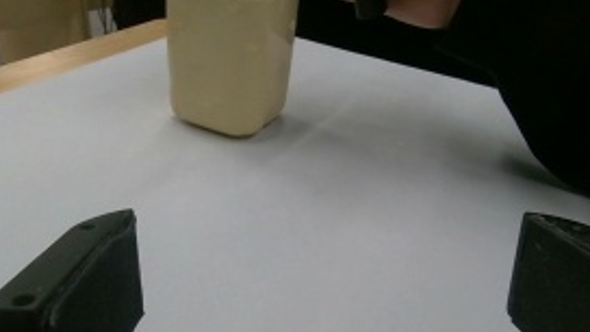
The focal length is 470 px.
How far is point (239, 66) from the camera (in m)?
0.345
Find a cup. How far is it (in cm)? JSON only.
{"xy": [231, 29], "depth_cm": 33.0}
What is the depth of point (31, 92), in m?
0.416
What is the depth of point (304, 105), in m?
0.452
